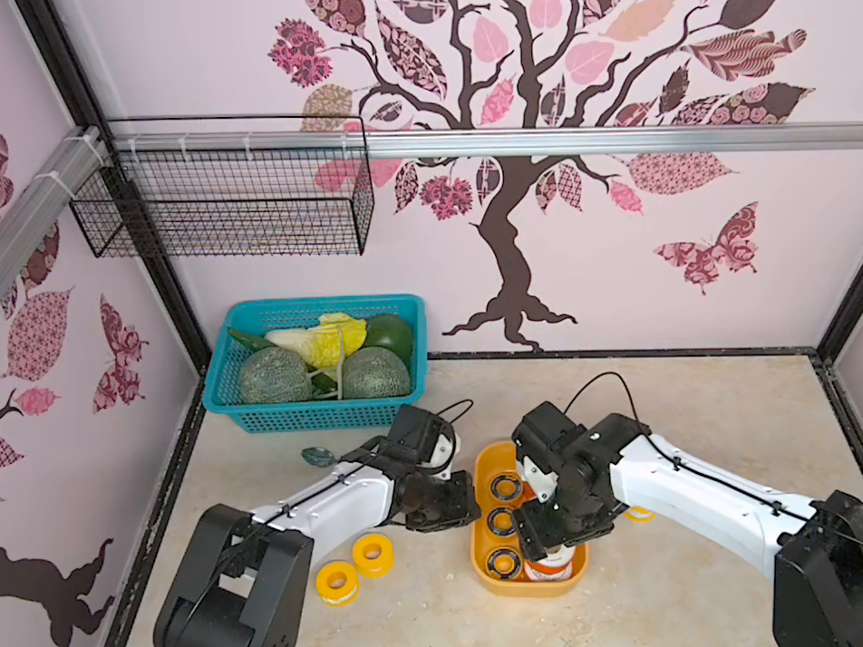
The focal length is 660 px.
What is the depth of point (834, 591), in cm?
49.3
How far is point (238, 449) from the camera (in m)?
1.093
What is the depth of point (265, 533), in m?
0.531
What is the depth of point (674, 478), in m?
0.592
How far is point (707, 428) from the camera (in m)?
1.130
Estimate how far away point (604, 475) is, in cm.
64.1
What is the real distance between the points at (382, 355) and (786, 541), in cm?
72.1
